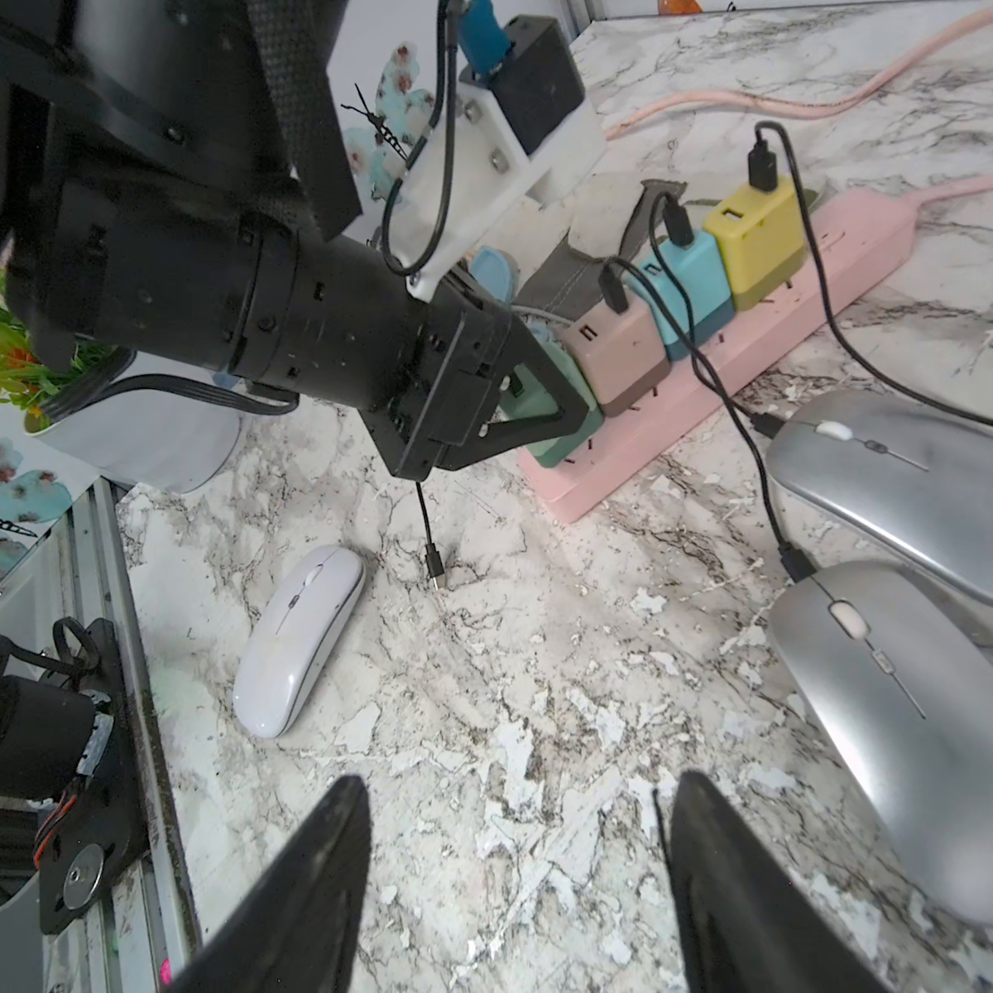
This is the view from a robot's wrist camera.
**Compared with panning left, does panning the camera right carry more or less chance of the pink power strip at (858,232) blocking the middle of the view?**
more

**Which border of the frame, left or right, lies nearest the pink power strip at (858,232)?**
right

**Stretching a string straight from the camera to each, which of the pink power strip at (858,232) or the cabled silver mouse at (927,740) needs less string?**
the cabled silver mouse

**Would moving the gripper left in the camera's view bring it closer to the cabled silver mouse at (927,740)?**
no

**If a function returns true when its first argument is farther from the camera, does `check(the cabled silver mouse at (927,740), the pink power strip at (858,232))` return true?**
no

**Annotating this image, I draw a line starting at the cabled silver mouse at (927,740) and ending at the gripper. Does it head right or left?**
left

